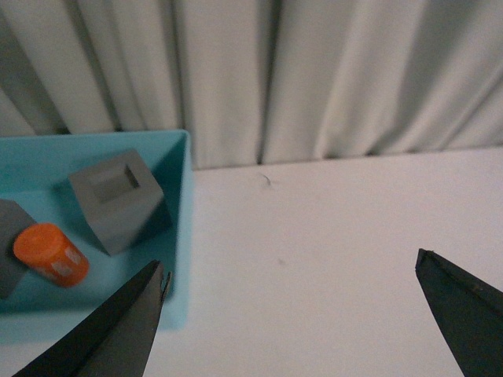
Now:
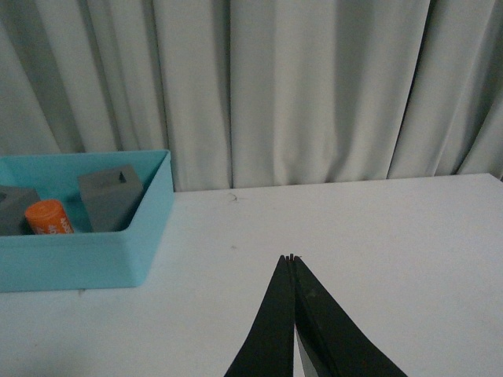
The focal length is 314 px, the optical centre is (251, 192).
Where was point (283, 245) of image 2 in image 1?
[337, 256]
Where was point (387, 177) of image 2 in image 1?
[444, 149]
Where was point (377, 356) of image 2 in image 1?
on the gripper
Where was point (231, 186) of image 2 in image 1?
[259, 161]
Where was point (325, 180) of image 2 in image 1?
[369, 151]
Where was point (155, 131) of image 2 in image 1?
[167, 106]
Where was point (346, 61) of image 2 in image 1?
[447, 10]
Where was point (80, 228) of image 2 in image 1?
[83, 238]
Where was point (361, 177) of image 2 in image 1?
[411, 149]
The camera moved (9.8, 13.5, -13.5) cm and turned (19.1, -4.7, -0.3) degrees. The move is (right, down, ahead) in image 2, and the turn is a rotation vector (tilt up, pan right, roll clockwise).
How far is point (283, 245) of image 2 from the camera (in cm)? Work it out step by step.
In image 1: (337, 256)
Lens distortion: small
Corrected for the turn = (337, 256) rotated by (-19.1, 4.7, 0.3) degrees = (379, 382)
Disparity in y = 382 − 245 = 137 px
Pixels from centre = 382 − 192 = 190 px
Depth = (focal length × move down − pixels from centre × move ahead) / disparity = (314 × 13.5 − 190 × (-13.5)) / 137 = (4239 − (-2565)) / 137 = 6804 / 137 = 49.7 cm
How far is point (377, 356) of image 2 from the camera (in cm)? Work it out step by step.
In image 1: it moves with the camera, so can't triangulate
Depth ≈ 6.1 cm
